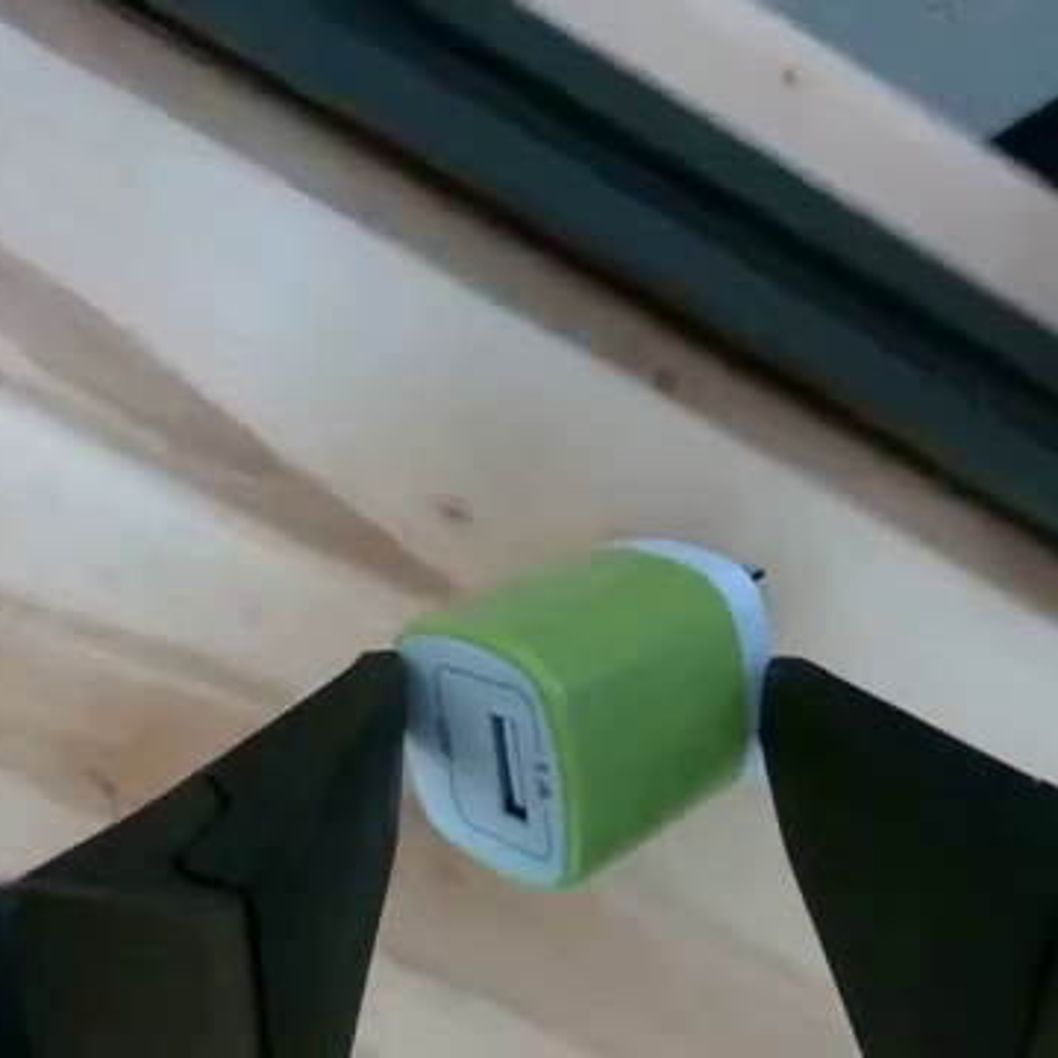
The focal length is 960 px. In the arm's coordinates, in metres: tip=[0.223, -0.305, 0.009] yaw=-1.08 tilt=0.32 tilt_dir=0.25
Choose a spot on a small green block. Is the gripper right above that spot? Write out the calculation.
Small green block: pixel (586, 747)
Going straight down, the gripper lands at: (593, 696)
Error right in the picture ≈ -0.003 m
Error up in the picture ≈ -0.002 m
Picture right, in the arm's axes = (cos(yaw), sin(yaw)) = (cos(-1.08), sin(-1.08)) = (0.471, -0.882)
Picture up, in the arm's axes = (-sin(yaw), cos(yaw)) = (0.882, 0.471)
Move = error right · picture right + error up · picture up = -0.003 · (0.471, -0.882) + (-0.002) · (0.882, 0.471) = (-0.003, 0.002) m
Goal = tip + move = (0.223, -0.305) + (-0.003, 0.002) = (0.220, -0.303) m
Distance to move = √((-0.003)² + 0.002²) = 0.004 m
Lined up (within 0.02 m)? 0.004 < 0.02, so yes
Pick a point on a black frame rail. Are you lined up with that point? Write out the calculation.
Black frame rail: pixel (792, 280)
Going straight down, the gripper lands at: (593, 696)
Error right in the picture ≈ 0.025 m
Error up in the picture ≈ 0.049 m
Picture right, in the arm's axes = (cos(yaw), sin(yaw)) = (cos(-1.08), sin(-1.08)) = (0.471, -0.882)
Picture up, in the arm's axes = (-sin(yaw), cos(yaw)) = (0.882, 0.471)
Move = error right · picture right + error up · picture up = 0.025 · (0.471, -0.882) + 0.049 · (0.882, 0.471) = (0.055, 0.001) m
Goal = tip + move = (0.223, -0.305) + (0.055, 0.001) = (0.278, -0.304) m
Distance to move = √(0.055² + 0.001²) = 0.055 m
Lined up (within 0.02 m)? 0.055 ≥ 0.02, so no
